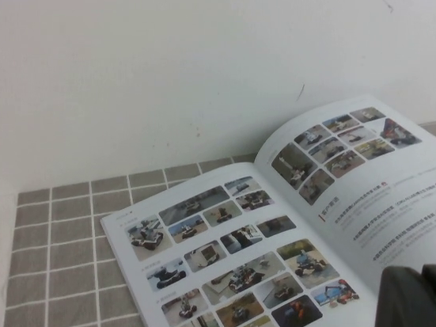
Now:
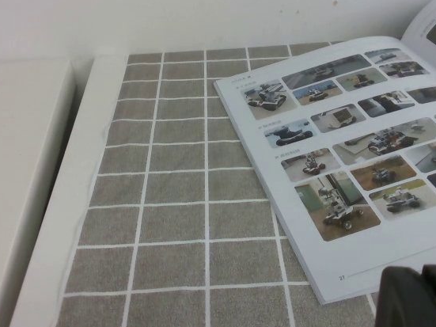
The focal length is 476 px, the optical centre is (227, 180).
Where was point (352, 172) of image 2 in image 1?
[217, 312]
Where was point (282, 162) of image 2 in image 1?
[162, 307]
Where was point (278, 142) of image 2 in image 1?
[158, 285]
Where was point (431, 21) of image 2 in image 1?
[274, 152]
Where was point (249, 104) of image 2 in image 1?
[132, 243]
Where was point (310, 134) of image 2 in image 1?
[184, 274]
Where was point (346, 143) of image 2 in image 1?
[212, 282]
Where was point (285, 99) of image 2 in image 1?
[162, 237]
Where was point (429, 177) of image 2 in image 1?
[272, 313]
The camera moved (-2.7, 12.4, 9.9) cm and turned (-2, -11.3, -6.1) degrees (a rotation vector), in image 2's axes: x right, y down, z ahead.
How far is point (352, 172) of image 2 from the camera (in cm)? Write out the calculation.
Match in image 1: (217, 312)
Lens distortion: small
Without the rotation = (217, 312) rotated by (2, 11.3, 6.1) degrees = (298, 299)
Parallax in y = 299 - 172 = 127 px
Pixels from centre = 299 - 180 = 119 px
Depth = (focal length * move down - pixels from centre * move ahead) / parallax = (476 * 12.4 - 119 * 9.9) / 127 = (5902.4 - 1178.1) / 127 = 4724.3 / 127 = 37.2 cm
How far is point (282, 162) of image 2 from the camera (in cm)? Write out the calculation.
Match in image 1: (162, 307)
Lens distortion: small
Without the rotation = (162, 307) rotated by (2, 11.3, 6.1) degrees = (244, 286)
Parallax in y = 286 - 162 = 124 px
Pixels from centre = 286 - 180 = 106 px
Depth = (focal length * move down - pixels from centre * move ahead) / parallax = (476 * 12.4 - 106 * 9.9) / 124 = (5902.4 - 1049.4) / 124 = 4853 / 124 = 39.1 cm
